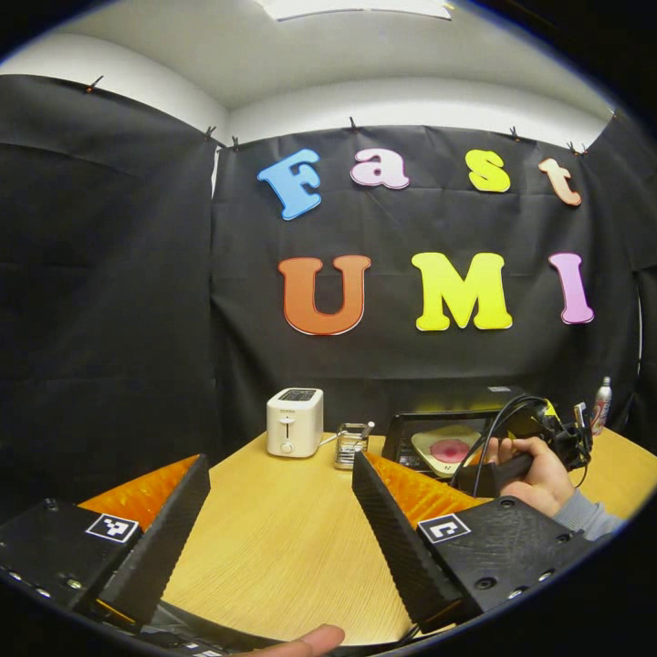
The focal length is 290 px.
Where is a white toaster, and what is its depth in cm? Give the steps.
Location: (297, 402)
Endpoints: (266, 422), (322, 422)
Apparent size = 322 − 266 = 56 px
Physical size ≈ 12.7 cm
Depth = focal length × physical size / apparent size = 290 × 12.7 / 56 = 65.8 cm
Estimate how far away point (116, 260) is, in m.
0.69
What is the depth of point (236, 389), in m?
1.02
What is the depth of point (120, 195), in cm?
68.5
